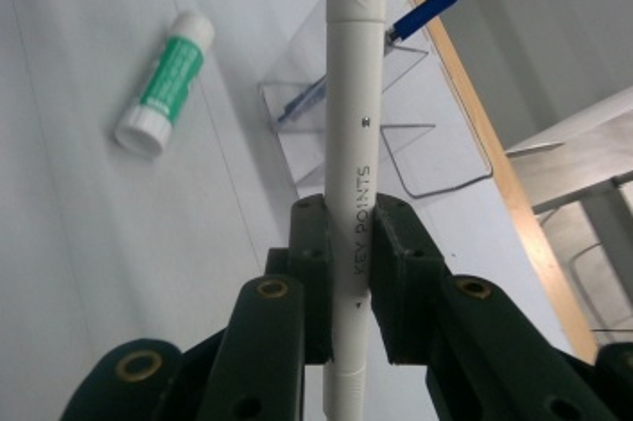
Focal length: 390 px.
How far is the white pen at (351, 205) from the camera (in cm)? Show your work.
Real size ≈ 1.1 cm
Opposite edges: (326, 205), (373, 206)
Apparent size = √((373 - 326)² + (206 - 205)²) = 47 px
Depth = focal length · real size / apparent size = 390 · 1.1 / 47 = 9.1 cm
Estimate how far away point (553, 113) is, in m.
1.533
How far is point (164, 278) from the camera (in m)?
0.196
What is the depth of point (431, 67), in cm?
23.2
